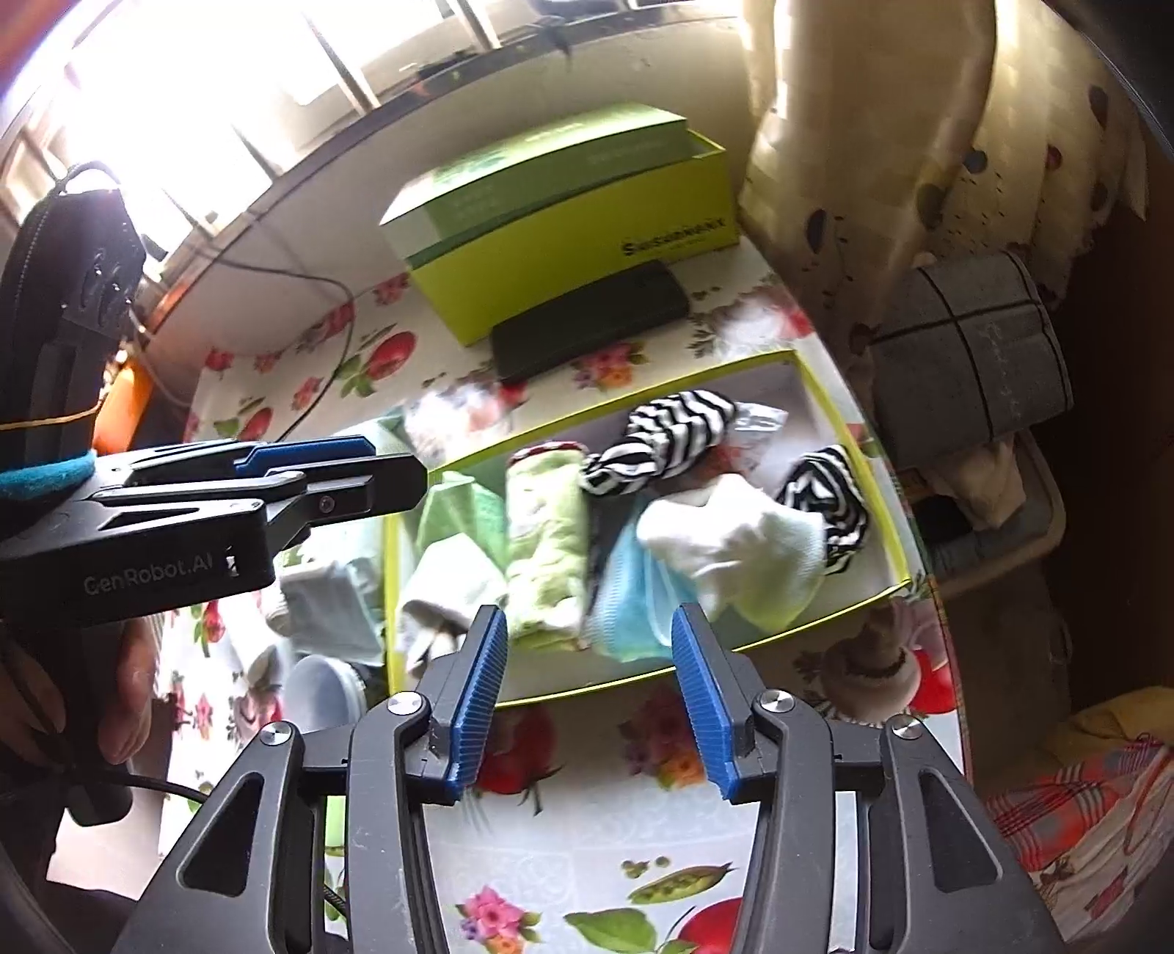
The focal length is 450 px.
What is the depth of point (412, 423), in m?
0.368
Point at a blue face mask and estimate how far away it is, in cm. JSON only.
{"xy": [629, 621], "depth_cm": 21.2}
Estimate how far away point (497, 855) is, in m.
0.200
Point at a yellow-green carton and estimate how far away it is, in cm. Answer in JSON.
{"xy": [666, 213], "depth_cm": 31.1}
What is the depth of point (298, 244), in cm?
40.8
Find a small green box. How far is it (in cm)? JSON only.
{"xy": [491, 187], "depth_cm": 26.6}
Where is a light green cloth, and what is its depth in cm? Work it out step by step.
Position in the image: (544, 498)
Edge pixels: (547, 450), (547, 647)
Size in the image = 647 − 450 = 197 px
True size ≈ 10.8 cm
Distance = focal length × true size ÷ size in the image = 450 × 10.8 ÷ 197 = 24.7 cm
